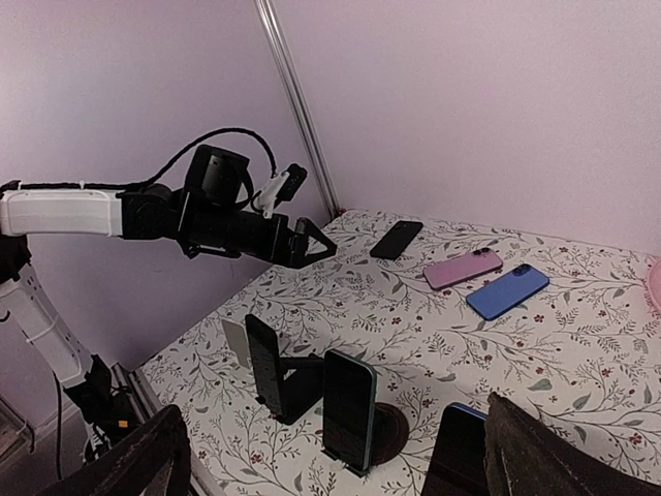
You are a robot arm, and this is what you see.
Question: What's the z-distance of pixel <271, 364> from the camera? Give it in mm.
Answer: 420

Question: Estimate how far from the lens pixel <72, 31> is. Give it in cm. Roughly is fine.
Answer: 49

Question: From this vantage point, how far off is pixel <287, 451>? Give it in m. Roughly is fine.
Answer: 0.41

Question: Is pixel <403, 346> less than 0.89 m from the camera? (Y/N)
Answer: Y

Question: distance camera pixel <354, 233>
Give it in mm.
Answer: 884

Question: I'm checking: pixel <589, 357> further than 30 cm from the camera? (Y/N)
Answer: Y

